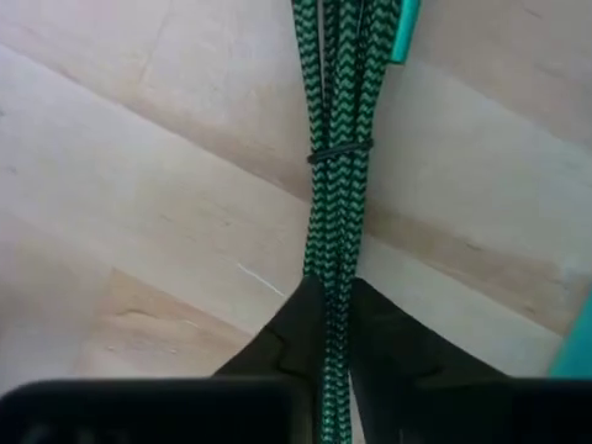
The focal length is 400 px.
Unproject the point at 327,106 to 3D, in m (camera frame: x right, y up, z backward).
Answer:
(0.008, 0.029, -0.103)

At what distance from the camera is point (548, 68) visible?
0.338 feet

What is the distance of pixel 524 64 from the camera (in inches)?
4.06

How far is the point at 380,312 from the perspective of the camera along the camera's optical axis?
0.268 ft

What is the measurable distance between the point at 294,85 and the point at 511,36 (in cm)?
5.7

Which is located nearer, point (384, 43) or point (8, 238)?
point (384, 43)

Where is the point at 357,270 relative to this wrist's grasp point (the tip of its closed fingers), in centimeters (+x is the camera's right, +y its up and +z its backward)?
(0.7, 0.6, -0.7)

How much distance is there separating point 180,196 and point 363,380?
70 mm

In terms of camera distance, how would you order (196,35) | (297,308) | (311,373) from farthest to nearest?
(196,35), (297,308), (311,373)

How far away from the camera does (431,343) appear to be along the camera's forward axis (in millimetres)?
68

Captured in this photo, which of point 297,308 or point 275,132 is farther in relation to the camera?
point 275,132

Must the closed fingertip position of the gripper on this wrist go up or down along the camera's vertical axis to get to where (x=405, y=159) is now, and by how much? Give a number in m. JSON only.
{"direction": "up", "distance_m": 0.037}

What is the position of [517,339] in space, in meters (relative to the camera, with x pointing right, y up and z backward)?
(0.067, -0.036, -0.119)

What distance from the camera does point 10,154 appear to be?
0.114 m

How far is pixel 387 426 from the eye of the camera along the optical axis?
0.066 meters

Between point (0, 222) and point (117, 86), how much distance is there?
0.180 feet

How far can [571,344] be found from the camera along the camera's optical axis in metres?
0.118

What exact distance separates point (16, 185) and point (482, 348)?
0.481 feet

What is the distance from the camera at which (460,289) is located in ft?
0.383

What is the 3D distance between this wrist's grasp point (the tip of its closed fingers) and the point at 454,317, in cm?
3.9

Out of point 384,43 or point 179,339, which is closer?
point 384,43

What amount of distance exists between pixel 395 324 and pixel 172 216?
0.071 m

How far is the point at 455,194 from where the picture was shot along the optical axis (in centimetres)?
11.1

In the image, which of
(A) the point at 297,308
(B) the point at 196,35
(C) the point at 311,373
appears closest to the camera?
(C) the point at 311,373

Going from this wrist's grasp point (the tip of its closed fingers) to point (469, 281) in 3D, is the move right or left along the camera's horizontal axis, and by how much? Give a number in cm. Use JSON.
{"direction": "right", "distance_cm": 4.0}

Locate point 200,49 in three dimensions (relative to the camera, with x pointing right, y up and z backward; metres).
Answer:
(-0.025, 0.045, -0.106)
